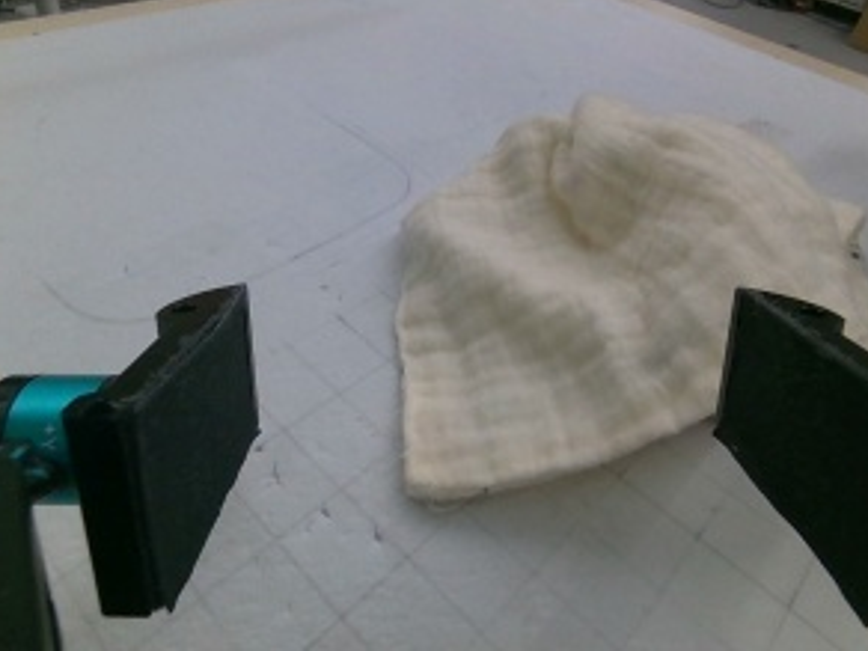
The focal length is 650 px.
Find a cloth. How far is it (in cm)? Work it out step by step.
Position in the image: (584, 251)
Endpoints: (404, 352), (818, 197)
Size in the image = √((818 - 404)² + (352 - 197)²) = 442 px
Physical size ≈ 13.1 cm
Distance = focal length × physical size / size in the image = 650 × 13.1 / 442 = 19.3 cm
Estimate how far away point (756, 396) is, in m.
0.09
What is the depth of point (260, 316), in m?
0.21
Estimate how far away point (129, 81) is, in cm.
31.1
